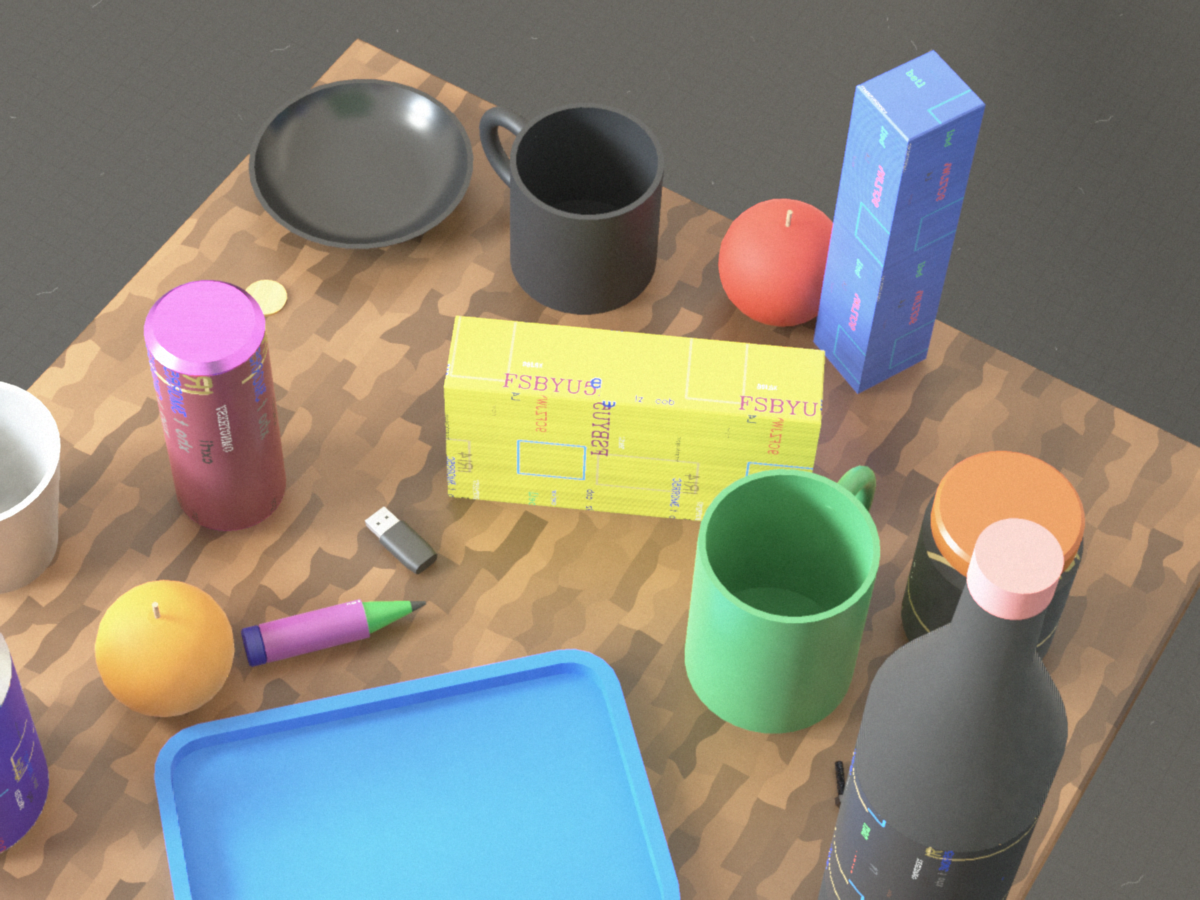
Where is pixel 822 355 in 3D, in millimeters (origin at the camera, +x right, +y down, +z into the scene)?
(103, -44, 1142)

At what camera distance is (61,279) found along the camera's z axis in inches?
82.77

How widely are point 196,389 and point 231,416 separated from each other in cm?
2.7

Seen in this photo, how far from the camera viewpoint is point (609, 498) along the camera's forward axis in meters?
1.188

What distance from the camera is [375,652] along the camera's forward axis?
115.1 cm

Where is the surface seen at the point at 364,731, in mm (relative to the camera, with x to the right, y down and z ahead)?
(-107, 128, 1124)

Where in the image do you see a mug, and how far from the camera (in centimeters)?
(786,572), 116.0 centimeters

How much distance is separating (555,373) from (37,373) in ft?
3.338

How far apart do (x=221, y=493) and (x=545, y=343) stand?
0.549 ft

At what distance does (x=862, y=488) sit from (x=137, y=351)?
1.238 feet

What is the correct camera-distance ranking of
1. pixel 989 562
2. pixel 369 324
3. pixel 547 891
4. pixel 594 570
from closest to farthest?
pixel 989 562 < pixel 547 891 < pixel 594 570 < pixel 369 324

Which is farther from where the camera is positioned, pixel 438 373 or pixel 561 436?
pixel 438 373

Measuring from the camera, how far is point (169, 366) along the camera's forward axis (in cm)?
107.9

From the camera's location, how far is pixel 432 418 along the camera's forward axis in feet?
4.026

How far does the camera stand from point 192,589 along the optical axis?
3.645 ft

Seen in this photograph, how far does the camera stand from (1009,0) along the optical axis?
7.626 feet

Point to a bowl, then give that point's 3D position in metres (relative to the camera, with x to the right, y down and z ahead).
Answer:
[360, 163], at (-0.127, -0.152, 1.315)

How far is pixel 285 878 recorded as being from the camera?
42.59 inches

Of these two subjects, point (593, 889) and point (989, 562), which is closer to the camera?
point (989, 562)
